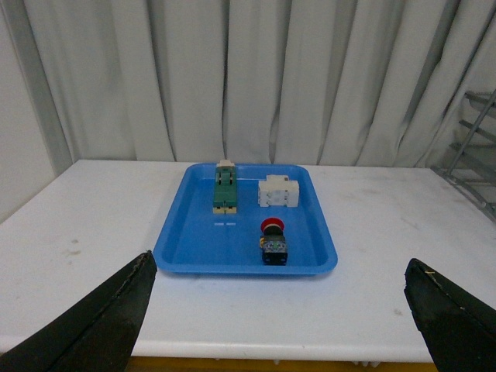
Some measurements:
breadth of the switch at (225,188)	43 mm.
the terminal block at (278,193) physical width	75 mm.
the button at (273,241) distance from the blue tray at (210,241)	110 mm.
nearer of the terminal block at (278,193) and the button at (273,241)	The button.
